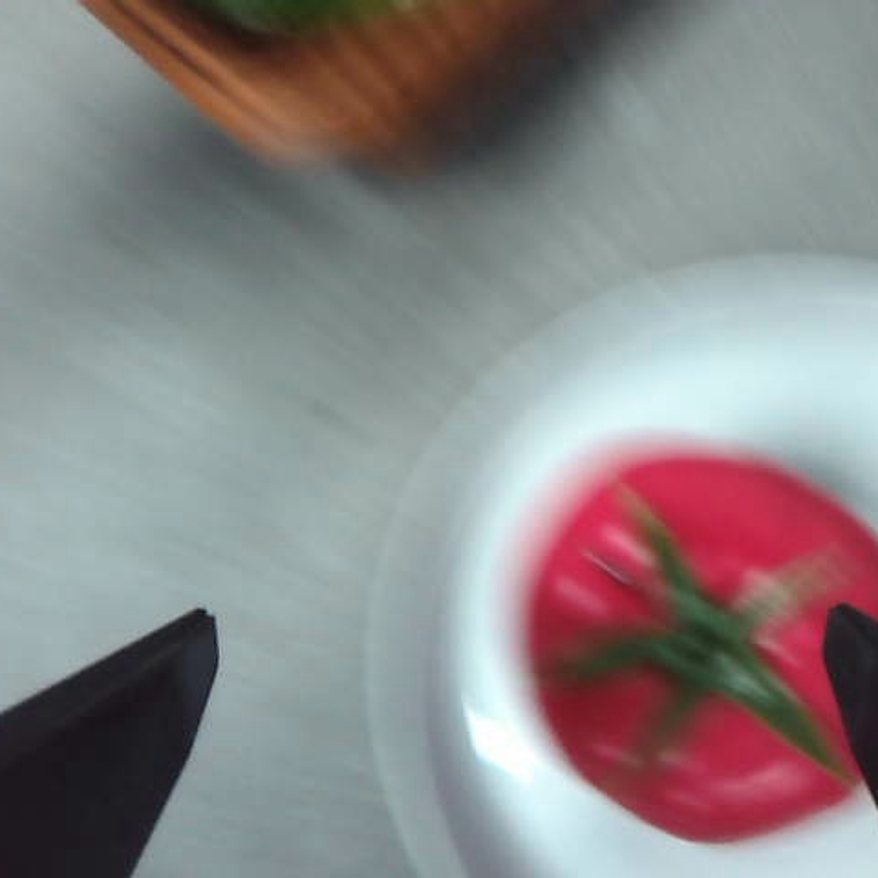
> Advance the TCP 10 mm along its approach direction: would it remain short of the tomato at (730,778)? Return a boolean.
True
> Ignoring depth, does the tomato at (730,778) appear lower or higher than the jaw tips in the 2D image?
Lower
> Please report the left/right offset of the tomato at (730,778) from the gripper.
4.1 cm to the right
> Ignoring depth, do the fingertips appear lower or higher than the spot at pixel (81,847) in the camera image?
Higher
